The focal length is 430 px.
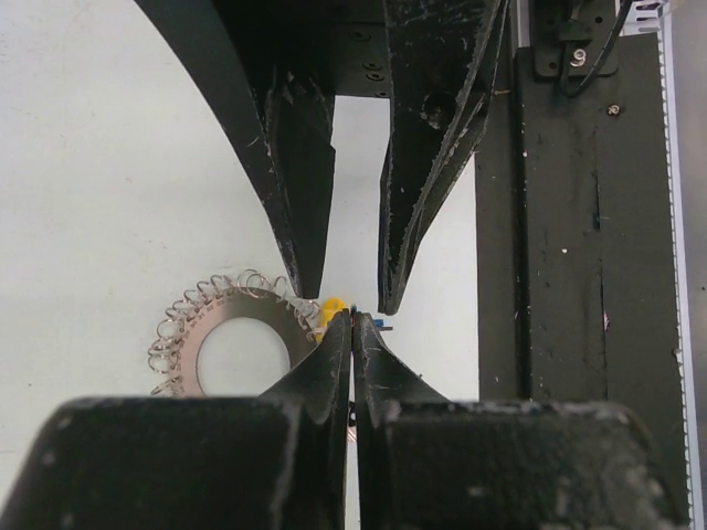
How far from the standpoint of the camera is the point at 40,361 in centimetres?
40.0

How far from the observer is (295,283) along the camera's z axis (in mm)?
155

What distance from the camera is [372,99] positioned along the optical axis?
1.292 feet

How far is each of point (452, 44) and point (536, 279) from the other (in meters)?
0.315

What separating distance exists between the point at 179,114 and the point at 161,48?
7.1 centimetres

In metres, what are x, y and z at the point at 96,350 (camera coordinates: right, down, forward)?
(-0.241, 0.076, 0.396)

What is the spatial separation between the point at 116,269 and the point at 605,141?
0.455m

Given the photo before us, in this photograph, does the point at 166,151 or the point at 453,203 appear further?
the point at 166,151

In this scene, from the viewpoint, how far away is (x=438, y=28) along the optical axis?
0.083 metres

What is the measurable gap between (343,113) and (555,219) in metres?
0.210

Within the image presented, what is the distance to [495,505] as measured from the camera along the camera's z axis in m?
0.030

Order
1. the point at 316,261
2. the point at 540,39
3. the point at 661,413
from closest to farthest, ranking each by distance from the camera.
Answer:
the point at 316,261 < the point at 661,413 < the point at 540,39

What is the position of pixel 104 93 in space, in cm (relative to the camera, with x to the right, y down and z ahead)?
(-24.7, -17.1, 41.7)

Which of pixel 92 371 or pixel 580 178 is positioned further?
pixel 92 371

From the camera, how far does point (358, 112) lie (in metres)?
0.394

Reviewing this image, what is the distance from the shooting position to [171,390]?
15.16 inches

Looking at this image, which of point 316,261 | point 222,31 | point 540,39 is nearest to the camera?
point 222,31

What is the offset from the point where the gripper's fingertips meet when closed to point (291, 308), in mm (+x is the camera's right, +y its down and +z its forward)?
(-56, 17, 229)

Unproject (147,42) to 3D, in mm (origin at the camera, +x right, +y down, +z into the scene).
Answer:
(-205, -221, 418)

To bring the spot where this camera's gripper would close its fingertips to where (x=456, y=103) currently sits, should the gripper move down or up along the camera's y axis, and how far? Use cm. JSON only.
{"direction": "up", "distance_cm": 5.5}

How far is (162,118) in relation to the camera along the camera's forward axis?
409 millimetres

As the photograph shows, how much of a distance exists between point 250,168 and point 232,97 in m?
0.022

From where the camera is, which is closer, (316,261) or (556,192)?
(316,261)

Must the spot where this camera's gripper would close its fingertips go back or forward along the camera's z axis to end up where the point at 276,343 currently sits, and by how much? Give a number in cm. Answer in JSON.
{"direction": "forward", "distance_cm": 23.2}

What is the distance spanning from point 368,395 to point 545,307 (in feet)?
1.070

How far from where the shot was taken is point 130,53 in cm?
41.8

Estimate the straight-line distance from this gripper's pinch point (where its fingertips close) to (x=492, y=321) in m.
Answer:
0.253
